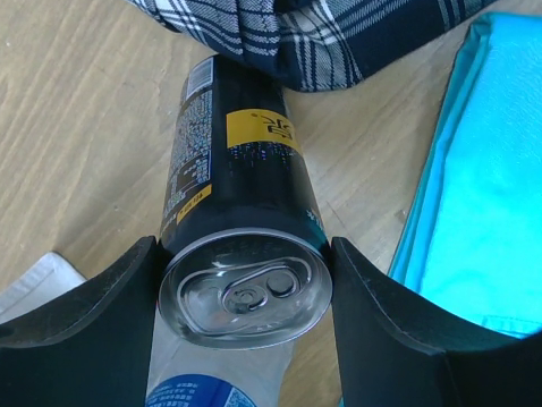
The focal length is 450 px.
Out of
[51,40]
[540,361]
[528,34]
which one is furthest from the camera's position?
[51,40]

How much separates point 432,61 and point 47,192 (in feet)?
0.878

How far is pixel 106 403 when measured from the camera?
0.295 ft

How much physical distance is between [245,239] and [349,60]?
0.129 meters

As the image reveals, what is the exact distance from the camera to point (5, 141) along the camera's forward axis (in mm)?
310

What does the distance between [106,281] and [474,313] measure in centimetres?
20.4

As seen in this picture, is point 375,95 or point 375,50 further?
point 375,95

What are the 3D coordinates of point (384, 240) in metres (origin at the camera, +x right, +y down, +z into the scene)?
(0.068, 0.022, 0.270)

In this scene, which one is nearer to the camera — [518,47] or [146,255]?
[146,255]

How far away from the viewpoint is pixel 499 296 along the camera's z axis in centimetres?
23.5

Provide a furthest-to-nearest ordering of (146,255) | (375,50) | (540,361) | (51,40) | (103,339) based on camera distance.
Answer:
(51,40) > (375,50) > (146,255) > (103,339) > (540,361)

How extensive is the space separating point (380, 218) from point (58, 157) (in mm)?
219

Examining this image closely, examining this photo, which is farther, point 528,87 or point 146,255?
point 528,87

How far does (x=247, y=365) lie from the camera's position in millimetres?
224

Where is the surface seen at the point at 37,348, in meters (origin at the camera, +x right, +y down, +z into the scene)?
(-0.034, 0.021, 0.064)

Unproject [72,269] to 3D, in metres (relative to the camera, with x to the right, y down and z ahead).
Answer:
(-0.148, 0.049, 0.329)

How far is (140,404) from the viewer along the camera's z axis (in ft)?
0.371

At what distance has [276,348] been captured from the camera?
0.841 feet

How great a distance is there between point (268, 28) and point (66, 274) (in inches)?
9.34

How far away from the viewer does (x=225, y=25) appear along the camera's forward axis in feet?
0.681

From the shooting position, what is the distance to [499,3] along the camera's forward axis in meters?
0.216

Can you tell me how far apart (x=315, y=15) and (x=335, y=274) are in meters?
0.130

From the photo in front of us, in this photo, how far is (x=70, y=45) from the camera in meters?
0.276
